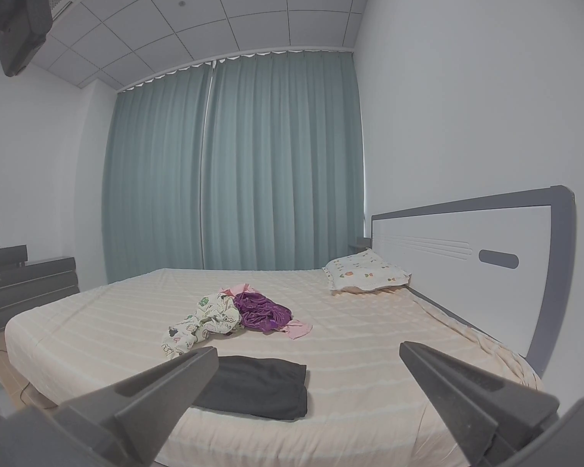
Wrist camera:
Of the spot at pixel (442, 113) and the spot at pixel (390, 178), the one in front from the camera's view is the spot at pixel (442, 113).
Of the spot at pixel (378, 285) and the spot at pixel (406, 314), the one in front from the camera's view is the spot at pixel (406, 314).
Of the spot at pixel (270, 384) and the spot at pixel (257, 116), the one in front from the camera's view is the spot at pixel (270, 384).
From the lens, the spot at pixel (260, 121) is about 197.8 cm away.
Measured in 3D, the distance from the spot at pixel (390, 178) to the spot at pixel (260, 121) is 147.5 cm.
